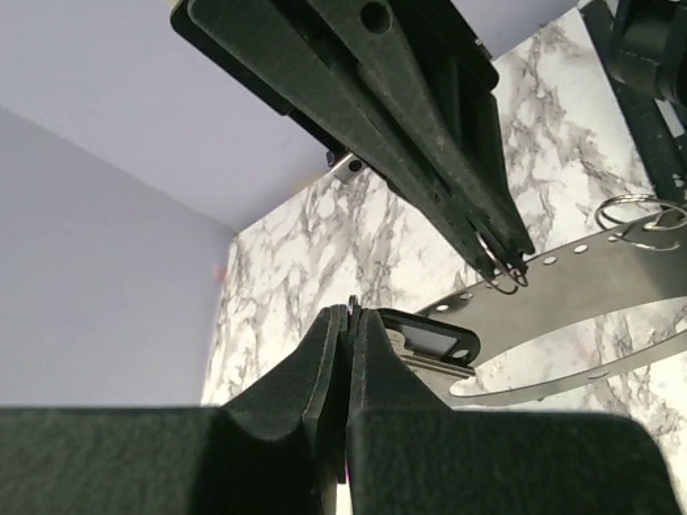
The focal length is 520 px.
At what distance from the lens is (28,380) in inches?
27.05

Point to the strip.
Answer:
[636, 215]

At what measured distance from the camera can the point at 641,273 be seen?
0.614ft

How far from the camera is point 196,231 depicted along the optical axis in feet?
3.213

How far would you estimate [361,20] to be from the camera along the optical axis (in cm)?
14.7

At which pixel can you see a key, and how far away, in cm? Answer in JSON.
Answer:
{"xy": [430, 340], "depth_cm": 17.7}

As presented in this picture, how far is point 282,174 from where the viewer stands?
912 mm

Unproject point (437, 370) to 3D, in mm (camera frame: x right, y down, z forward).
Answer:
(34, 40, 182)

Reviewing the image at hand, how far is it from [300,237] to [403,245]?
0.238 metres

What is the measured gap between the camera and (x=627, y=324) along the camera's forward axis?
0.401 metres

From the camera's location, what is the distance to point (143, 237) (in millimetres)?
893

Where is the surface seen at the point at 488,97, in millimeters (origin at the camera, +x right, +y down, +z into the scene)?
(55, -61, 193)

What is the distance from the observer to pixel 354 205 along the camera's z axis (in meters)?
0.761

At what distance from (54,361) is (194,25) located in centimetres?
69.1

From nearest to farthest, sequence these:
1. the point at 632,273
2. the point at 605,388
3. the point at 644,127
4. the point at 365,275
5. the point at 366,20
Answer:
1. the point at 366,20
2. the point at 632,273
3. the point at 605,388
4. the point at 644,127
5. the point at 365,275

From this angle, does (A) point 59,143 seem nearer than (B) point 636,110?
No

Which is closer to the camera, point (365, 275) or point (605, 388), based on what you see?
point (605, 388)

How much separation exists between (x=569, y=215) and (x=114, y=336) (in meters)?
0.660

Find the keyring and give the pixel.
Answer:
(605, 212)

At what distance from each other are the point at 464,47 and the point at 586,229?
339 mm
